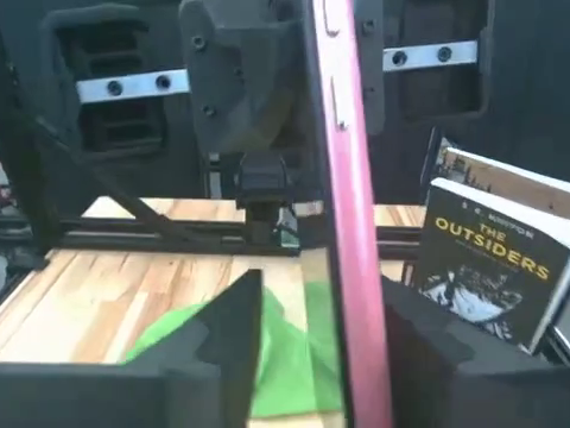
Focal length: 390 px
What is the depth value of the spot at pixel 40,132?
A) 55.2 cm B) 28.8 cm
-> A
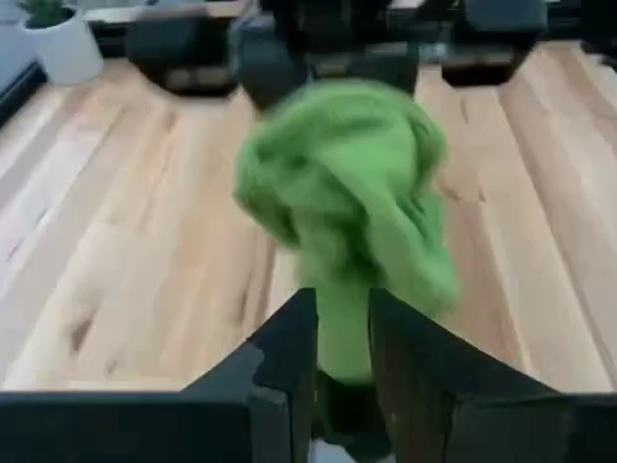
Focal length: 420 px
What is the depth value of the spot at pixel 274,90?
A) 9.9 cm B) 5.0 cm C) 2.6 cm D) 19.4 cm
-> D
